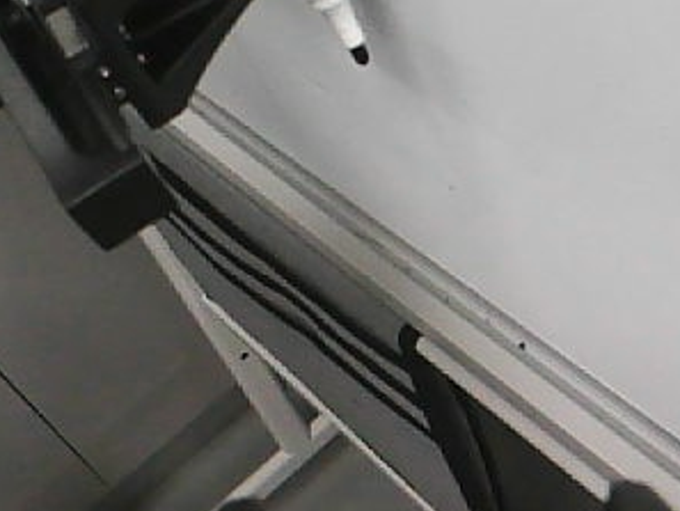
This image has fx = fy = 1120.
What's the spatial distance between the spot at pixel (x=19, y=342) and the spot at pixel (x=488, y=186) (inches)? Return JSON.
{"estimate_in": 37.0}
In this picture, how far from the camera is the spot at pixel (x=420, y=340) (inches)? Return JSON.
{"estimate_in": 22.8}
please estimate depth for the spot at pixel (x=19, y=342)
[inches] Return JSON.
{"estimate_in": 47.8}
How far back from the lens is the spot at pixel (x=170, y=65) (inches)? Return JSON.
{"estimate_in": 10.3}
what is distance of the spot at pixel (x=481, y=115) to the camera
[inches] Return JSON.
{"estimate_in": 13.1}
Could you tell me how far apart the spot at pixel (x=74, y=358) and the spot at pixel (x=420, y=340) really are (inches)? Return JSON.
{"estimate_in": 30.2}
